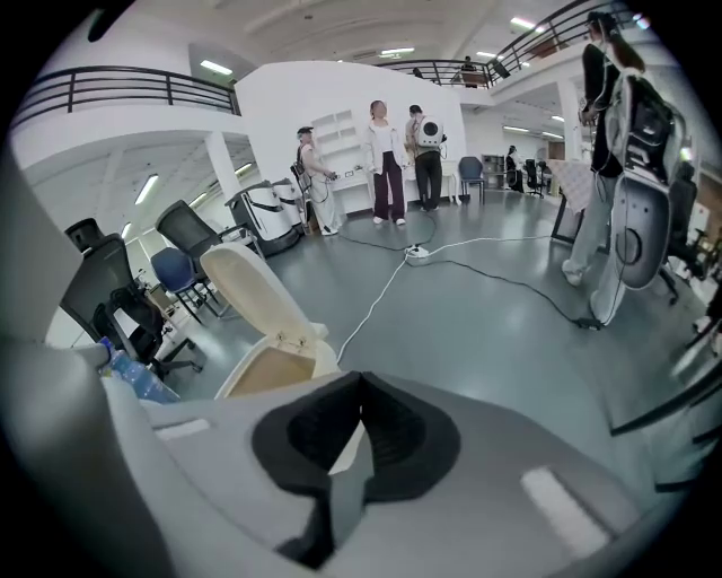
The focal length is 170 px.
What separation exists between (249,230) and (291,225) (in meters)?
1.594

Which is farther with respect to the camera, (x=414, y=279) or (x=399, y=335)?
(x=414, y=279)

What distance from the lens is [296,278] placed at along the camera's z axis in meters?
1.582

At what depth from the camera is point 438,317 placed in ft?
2.634

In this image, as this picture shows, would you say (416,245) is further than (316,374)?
Yes

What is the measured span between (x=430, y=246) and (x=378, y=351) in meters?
1.122

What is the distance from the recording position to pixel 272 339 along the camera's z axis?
0.361 metres

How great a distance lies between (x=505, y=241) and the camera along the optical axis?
126.0 cm

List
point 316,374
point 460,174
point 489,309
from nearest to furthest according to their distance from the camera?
point 316,374 < point 489,309 < point 460,174

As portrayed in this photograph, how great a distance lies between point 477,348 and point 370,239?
5.221 ft

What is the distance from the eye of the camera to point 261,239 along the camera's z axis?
7.528 feet

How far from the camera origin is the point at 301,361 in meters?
0.352

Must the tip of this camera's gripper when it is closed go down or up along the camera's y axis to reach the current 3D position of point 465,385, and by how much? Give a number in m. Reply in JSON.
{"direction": "down", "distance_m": 0.304}

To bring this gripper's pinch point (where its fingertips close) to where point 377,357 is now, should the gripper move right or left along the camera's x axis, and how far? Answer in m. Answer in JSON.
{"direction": "right", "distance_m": 0.072}

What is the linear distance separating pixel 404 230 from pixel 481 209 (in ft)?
4.729

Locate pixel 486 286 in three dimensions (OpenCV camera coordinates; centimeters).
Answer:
(74.0, -0.3, 88.5)

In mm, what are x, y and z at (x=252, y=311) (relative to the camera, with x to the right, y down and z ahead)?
(-227, 50, 314)

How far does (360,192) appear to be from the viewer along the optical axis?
311.6 centimetres

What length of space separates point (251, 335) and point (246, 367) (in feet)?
2.915

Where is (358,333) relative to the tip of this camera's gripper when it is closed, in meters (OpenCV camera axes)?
(-0.015, 0.185, 0.742)

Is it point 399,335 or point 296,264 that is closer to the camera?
point 399,335

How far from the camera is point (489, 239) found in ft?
4.418

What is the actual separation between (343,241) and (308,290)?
3.428 ft

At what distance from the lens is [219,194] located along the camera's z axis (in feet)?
16.003

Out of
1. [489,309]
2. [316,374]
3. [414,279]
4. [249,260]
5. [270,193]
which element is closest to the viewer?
[249,260]

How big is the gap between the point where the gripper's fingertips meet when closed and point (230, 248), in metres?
0.204

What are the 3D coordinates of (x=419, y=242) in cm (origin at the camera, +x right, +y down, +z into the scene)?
(55.4, -43.7, 159.6)
